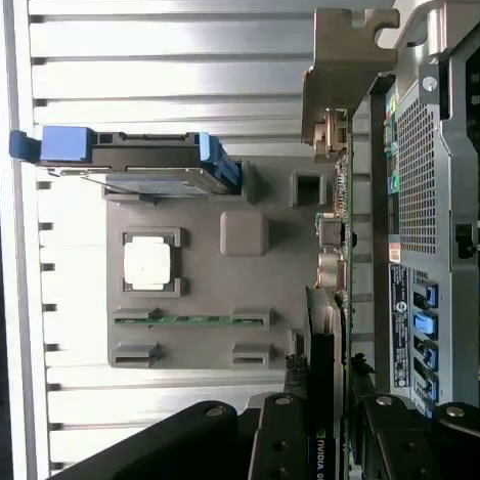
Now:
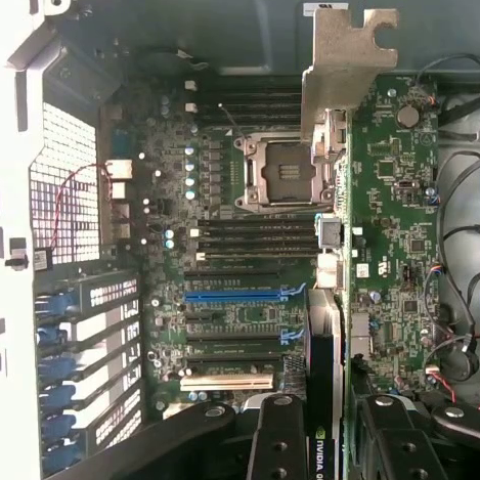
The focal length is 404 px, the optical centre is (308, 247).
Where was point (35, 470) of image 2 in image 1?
hidden
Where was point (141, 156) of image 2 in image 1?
hidden
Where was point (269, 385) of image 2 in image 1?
out of view
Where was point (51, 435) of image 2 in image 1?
hidden
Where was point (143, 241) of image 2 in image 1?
hidden
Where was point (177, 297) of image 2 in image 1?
hidden
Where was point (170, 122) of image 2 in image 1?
hidden
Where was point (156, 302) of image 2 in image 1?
hidden
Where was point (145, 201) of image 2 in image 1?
hidden
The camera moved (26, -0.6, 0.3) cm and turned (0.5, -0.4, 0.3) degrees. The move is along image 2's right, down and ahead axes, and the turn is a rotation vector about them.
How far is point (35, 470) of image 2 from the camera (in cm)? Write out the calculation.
Same point in image 1: hidden, so can't triangulate
Depth by eye ≈ 23.4 cm
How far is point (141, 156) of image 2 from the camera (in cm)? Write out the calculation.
Same point in image 1: hidden, so can't triangulate
Depth by eye ≈ 36.7 cm
